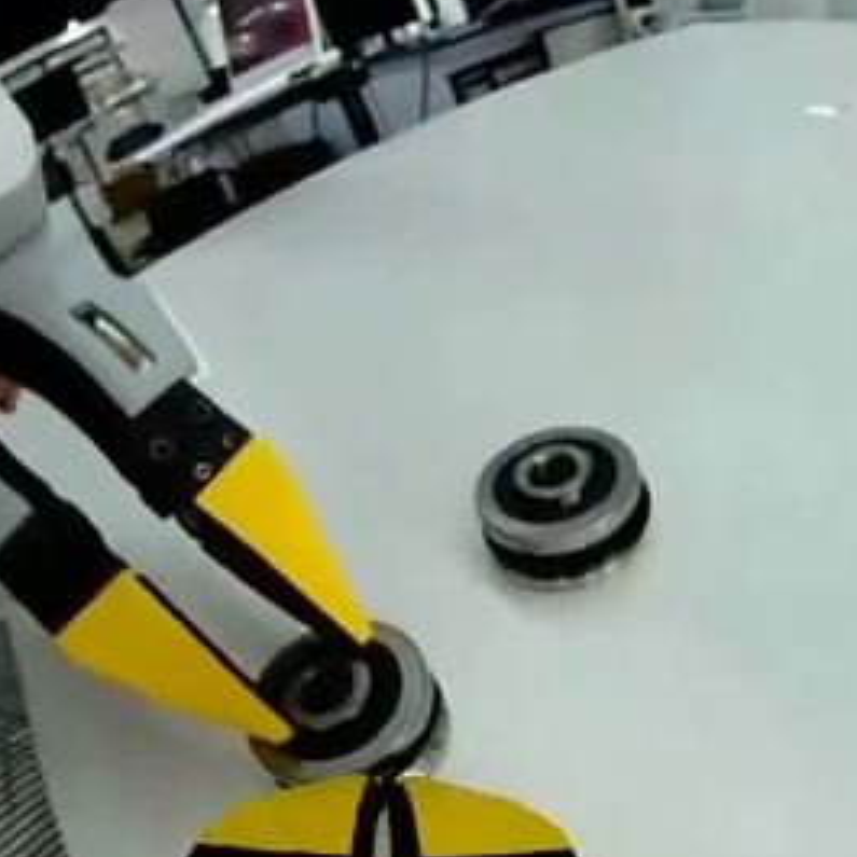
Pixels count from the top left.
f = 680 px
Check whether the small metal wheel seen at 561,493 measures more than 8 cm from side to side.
no
